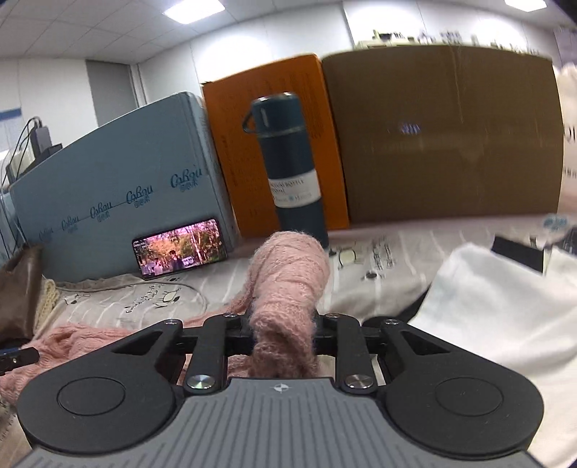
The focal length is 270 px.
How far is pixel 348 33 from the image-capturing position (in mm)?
2836

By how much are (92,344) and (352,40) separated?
4089 millimetres

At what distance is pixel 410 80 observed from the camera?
0.964 ft

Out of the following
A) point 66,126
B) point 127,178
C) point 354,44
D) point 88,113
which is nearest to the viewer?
point 127,178

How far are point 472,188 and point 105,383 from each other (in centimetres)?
45.2

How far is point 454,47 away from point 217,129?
0.382m

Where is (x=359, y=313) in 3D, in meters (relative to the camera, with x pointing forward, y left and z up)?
(0.228, -0.071, -0.067)

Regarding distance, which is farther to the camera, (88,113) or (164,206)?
(88,113)

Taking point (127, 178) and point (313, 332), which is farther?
point (127, 178)

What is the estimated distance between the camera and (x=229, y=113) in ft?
1.207

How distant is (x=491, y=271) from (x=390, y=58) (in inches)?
11.88

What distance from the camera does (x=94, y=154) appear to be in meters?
0.349

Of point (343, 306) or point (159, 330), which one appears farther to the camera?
point (343, 306)

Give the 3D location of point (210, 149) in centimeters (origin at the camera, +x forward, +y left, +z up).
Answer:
(39.4, 10.7, 14.0)

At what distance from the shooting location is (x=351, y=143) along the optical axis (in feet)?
1.200

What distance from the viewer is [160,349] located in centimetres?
6.7

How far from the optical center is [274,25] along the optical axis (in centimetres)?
291.8

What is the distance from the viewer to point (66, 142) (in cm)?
212.3

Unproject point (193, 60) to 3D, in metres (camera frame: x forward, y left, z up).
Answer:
(3.224, 1.291, 2.667)

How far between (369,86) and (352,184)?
0.153 metres

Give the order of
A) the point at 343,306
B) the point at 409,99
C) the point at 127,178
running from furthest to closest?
the point at 127,178 → the point at 409,99 → the point at 343,306

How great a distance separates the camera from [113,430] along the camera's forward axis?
0.036 meters

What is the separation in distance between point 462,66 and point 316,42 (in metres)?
3.681
